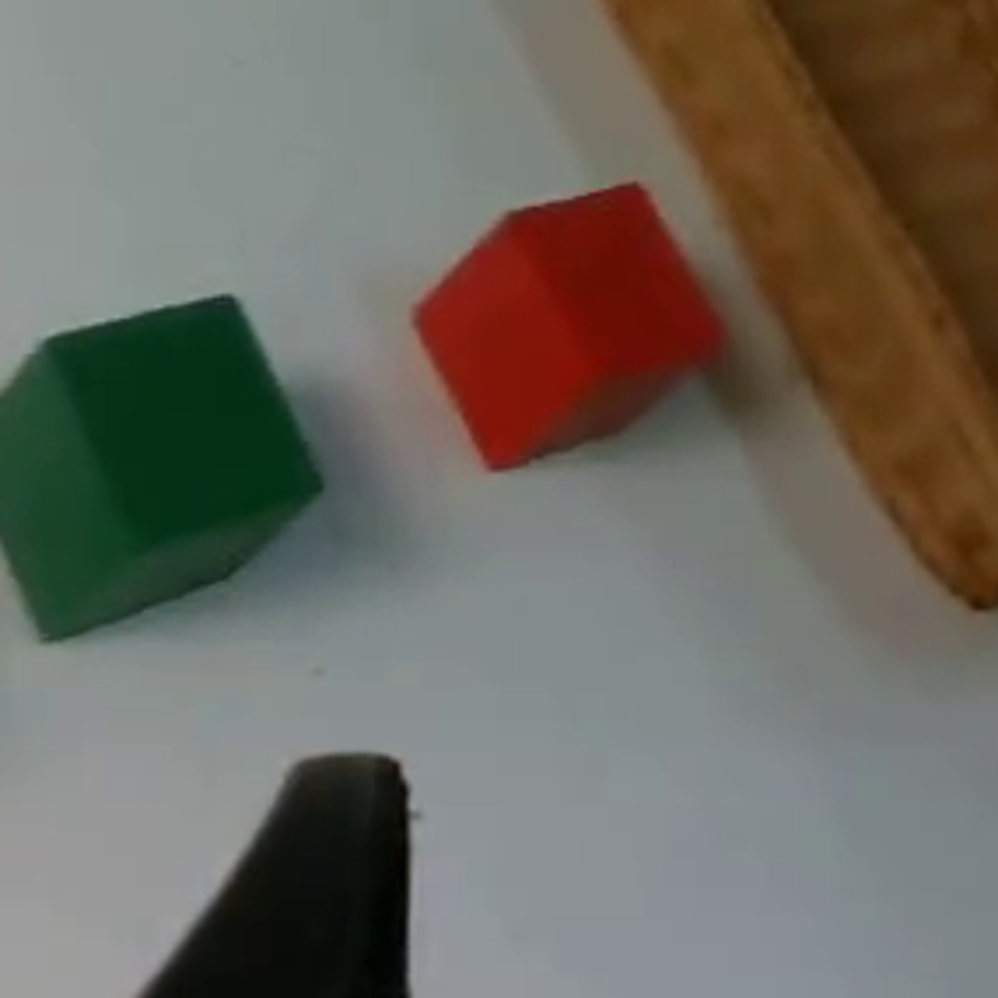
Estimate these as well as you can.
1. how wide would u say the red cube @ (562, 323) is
The red cube @ (562, 323) is roughly 6.9cm across.
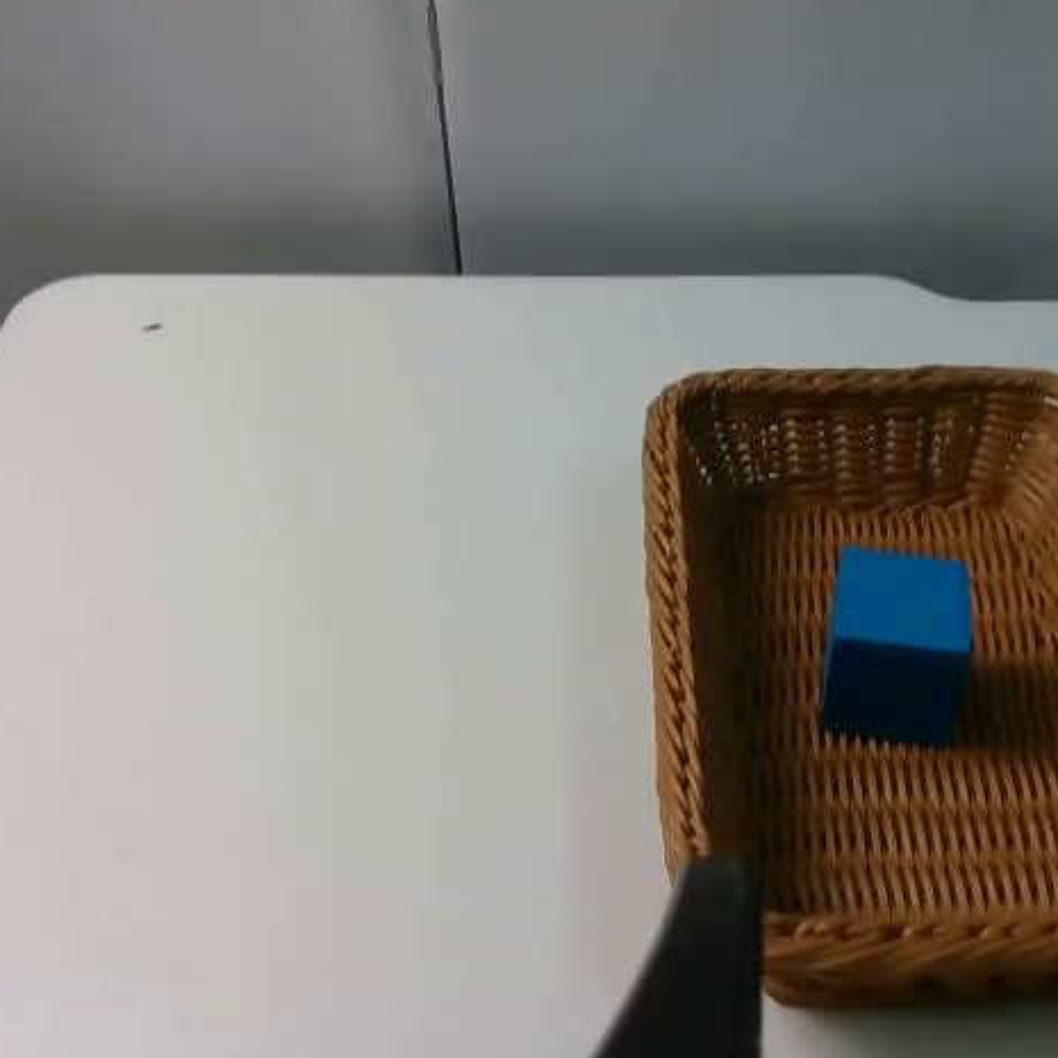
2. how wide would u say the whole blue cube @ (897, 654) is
The whole blue cube @ (897, 654) is roughly 5.0cm across.
